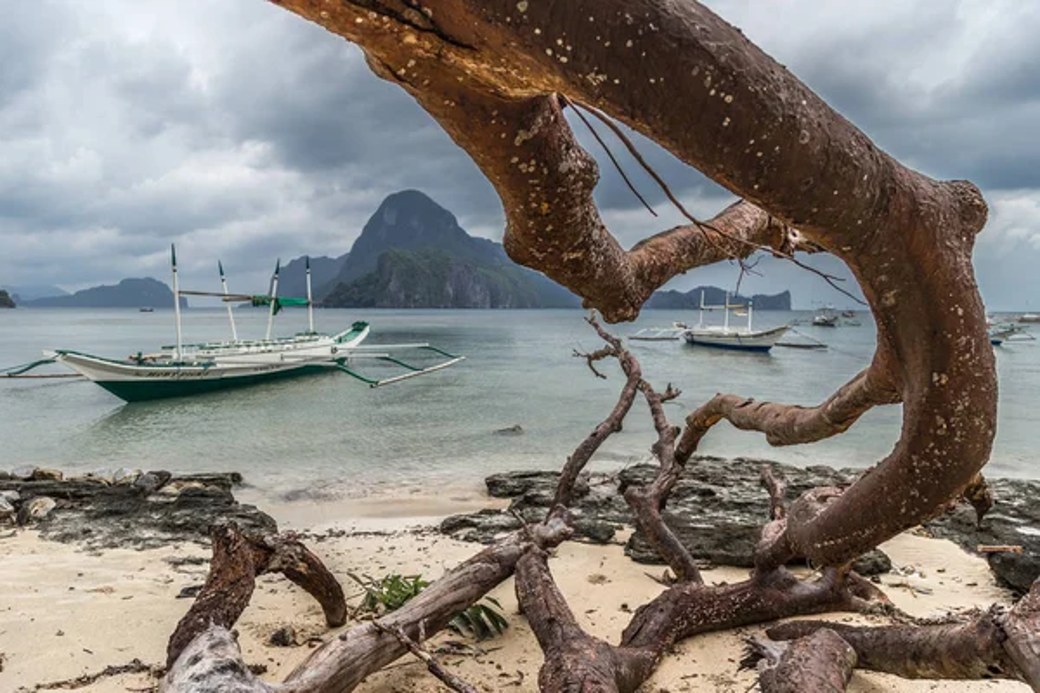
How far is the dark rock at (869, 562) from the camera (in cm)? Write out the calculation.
Edges: (851, 564), (892, 564)
Actual size ~ 34.8 cm
Apparent size = 892 - 851 = 41 px
Focal length ~ 640 px
Distance from the camera = focal length * actual size / apparent size = 640 * 34.8 / 41 = 543.2 cm
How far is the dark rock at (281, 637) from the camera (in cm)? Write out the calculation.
Edges: (268, 638), (297, 638)
Actual size ~ 17.0 cm
Apparent size = 297 - 268 = 29 px
Distance from the camera = focal length * actual size / apparent size = 640 * 17.0 / 29 = 375.2 cm
